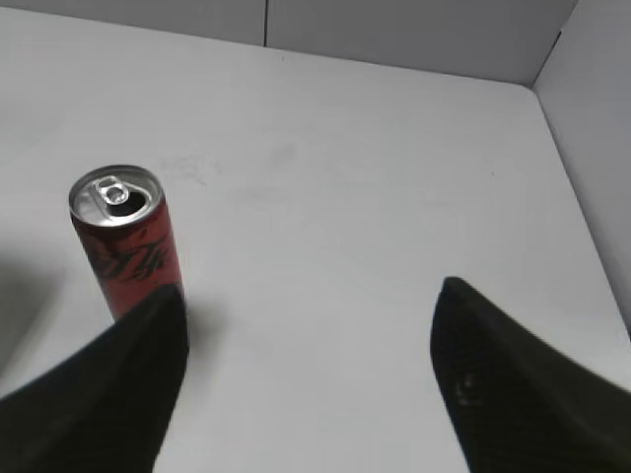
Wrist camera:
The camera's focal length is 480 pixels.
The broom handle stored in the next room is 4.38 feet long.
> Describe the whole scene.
A red drinks can with a silver top stands toward the left of a plain white surface. Grey upright panels border the surface at the back and on the right. Two dark, blurry gripper fingers reach in from the lower corners.
> Check: the cola at pixel 129,241 nearer than 70 centimetres to camera? Return a boolean.
True
> For this image, determine the depth of the side wall at pixel 601,118. [centimetres] Roughly is fine. Number only.
52
> What distance is there between the cola at pixel 129,241 and the side wall at pixel 601,118 in centimetres? Roughly is fine. Number only.
49
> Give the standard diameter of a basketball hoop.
A standard basketball hoop is 18 inches (about 46 cm) in diameter.
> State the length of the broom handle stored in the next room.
The broom handle is 4.38 feet long.
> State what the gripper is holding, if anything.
The gripper isn't holding anything; its fingers are open with nothing between them.
> distance camera the surface at 119,47
[centimetres] Roughly is fine. Number only.
65
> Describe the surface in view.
It is a plain, smooth white surface.
